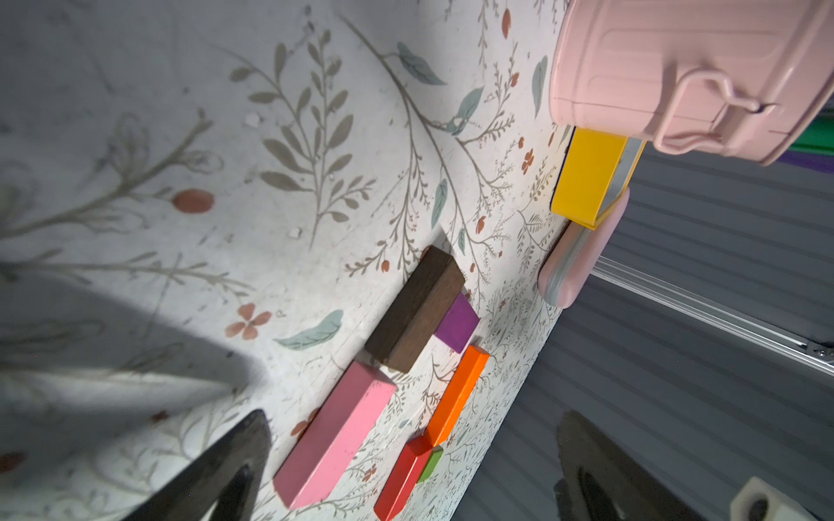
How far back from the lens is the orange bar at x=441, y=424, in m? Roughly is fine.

0.26 m or so.

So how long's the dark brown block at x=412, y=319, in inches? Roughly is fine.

It measures roughly 2 in.

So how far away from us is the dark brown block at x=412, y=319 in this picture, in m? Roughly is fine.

The camera is 0.14 m from the dark brown block at x=412, y=319.

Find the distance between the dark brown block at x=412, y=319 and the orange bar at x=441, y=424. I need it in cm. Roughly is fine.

Close to 17 cm.

